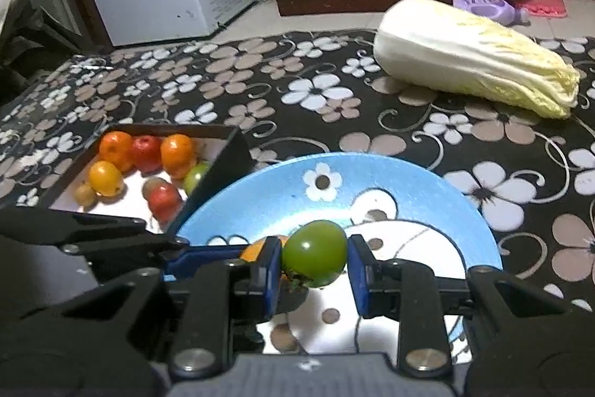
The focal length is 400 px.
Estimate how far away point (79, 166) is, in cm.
35.5
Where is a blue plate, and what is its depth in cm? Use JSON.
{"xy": [404, 209], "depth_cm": 26.0}
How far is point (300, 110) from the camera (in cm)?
40.7
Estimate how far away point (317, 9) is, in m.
1.90
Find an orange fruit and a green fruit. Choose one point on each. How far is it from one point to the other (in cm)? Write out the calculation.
Orange fruit: at (113, 149), depth ≈ 36.1 cm
Green fruit: at (315, 250), depth ≈ 13.8 cm
Offset in the image plane ≈ 20.2 cm
Depth offset = 36.1 - 13.8 = 22.3 cm
Total distance = √(offset in the image plane² + depth offset²) = √(20.2² + 22.3²) = 30.1 cm
